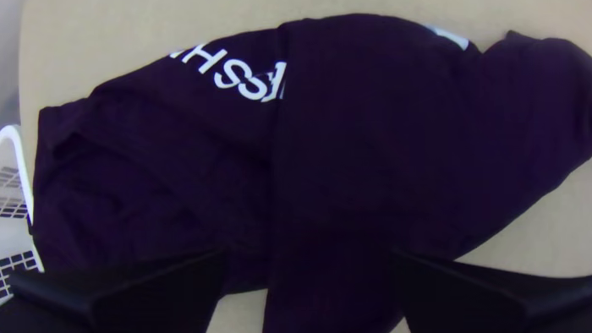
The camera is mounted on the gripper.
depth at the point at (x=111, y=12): 24 cm
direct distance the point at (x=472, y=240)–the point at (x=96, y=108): 31 cm
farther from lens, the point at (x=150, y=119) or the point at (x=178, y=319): the point at (x=150, y=119)
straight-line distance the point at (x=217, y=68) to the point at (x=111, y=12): 18 cm
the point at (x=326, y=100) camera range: 19 cm
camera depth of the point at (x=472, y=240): 18 cm
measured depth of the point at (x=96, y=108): 20 cm
